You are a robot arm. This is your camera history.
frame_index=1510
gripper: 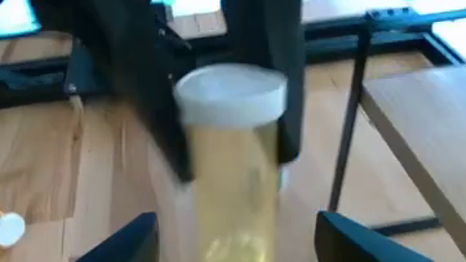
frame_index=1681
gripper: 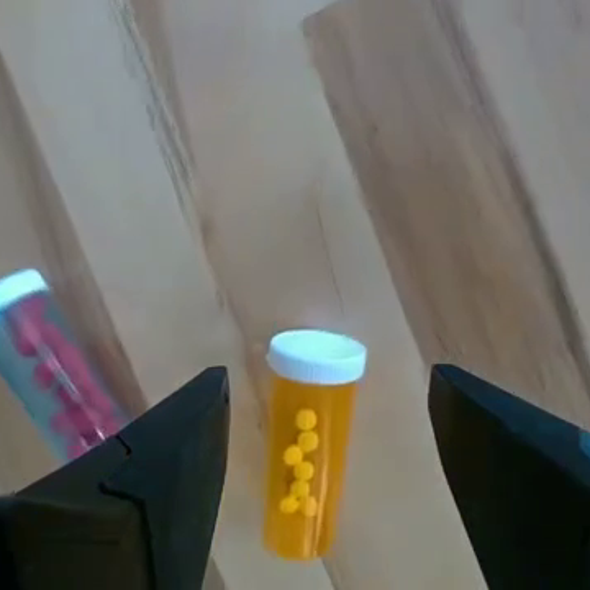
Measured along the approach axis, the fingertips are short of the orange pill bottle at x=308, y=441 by 1 inch.
